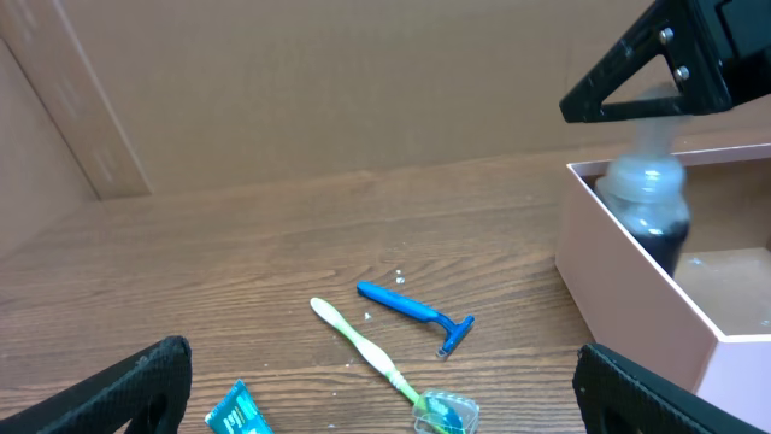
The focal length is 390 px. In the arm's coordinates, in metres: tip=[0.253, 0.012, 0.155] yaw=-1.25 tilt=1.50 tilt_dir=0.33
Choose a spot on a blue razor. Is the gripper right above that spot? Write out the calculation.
Blue razor: at (387, 297)
Where the gripper would land: below the picture
Error right in the picture ~ -0.017 m
Error up in the picture ~ 0.196 m
Picture right, in the arm's axes = (cos(yaw), sin(yaw)) = (cos(-1.25), sin(-1.25)) = (0.315, -0.949)
Picture up, in the arm's axes = (-sin(yaw), cos(yaw)) = (0.949, 0.315)
Move = error right * picture right + error up * picture up = -0.017 * (0.315, -0.949) + 0.196 * (0.949, 0.315) = (0.181, 0.078) m
New position = tip + move = (0.253, 0.012) + (0.181, 0.078) = (0.434, 0.090) m
Distance to move = sqrt(0.181**2 + 0.078**2) = 0.197 m
Lined up (within 0.02 m)? 0.197 >= 0.02, so no
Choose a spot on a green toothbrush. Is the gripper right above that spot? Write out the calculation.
Green toothbrush: at (376, 356)
Where the gripper would land: below the picture
Error right in the picture ~ -0.025 m
Error up in the picture ~ 0.137 m
Picture right, in the arm's axes = (cos(yaw), sin(yaw)) = (cos(-1.25), sin(-1.25)) = (0.315, -0.949)
Picture up, in the arm's axes = (-sin(yaw), cos(yaw)) = (0.949, 0.315)
Move = error right * picture right + error up * picture up = -0.025 * (0.315, -0.949) + 0.137 * (0.949, 0.315) = (0.122, 0.067) m
New position = tip + move = (0.253, 0.012) + (0.122, 0.067) = (0.375, 0.079) m
Distance to move = sqrt(0.122**2 + 0.067**2) = 0.139 m
Lined up (within 0.02 m)? 0.139 >= 0.02, so no
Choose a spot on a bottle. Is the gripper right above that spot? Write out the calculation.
Bottle: at (639, 188)
Where the gripper would land: below the picture
Error right in the picture ~ 0.153 m
Error up in the picture ~ 0.154 m
Picture right, in the arm's axes = (cos(yaw), sin(yaw)) = (cos(-1.25), sin(-1.25)) = (0.315, -0.949)
Picture up, in the arm's axes = (-sin(yaw), cos(yaw)) = (0.949, 0.315)
Move = error right * picture right + error up * picture up = 0.153 * (0.315, -0.949) + 0.154 * (0.949, 0.315) = (0.194, -0.097) m
New position = tip + move = (0.253, 0.012) + (0.194, -0.097) = (0.447, -0.085) m
Distance to move = sqrt(0.194**2 + (-0.097)**2) = 0.217 m
Lined up (within 0.02 m)? 0.217 >= 0.02, so no
